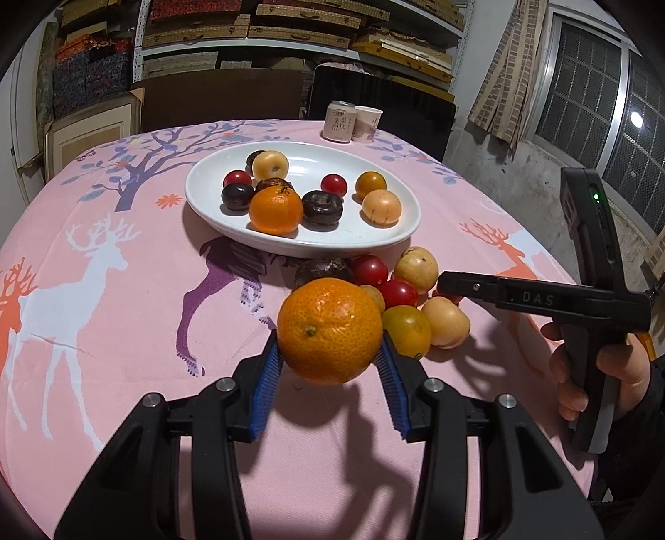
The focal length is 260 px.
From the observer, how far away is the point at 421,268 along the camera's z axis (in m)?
0.188

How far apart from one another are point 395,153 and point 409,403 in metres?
0.556

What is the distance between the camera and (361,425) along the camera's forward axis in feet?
0.420

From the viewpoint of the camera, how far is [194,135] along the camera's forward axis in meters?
0.425

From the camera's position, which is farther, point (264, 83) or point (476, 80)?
point (476, 80)

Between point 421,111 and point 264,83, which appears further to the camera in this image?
point 421,111

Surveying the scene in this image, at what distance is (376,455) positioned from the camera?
0.377ft

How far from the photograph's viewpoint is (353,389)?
0.144 meters

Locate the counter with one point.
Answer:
[103,316]

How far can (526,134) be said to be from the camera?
0.981 m

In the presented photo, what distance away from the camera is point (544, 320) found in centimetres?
22.1

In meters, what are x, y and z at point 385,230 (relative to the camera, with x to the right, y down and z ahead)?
(0.059, -0.045, 0.258)

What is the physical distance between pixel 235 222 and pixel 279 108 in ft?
3.943

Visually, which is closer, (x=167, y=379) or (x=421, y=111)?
(x=167, y=379)

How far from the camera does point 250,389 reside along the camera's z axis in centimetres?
7.5

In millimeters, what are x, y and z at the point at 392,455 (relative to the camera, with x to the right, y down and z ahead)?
(36, 103, 116)

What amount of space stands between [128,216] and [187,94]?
1128 millimetres

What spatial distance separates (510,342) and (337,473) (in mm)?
191
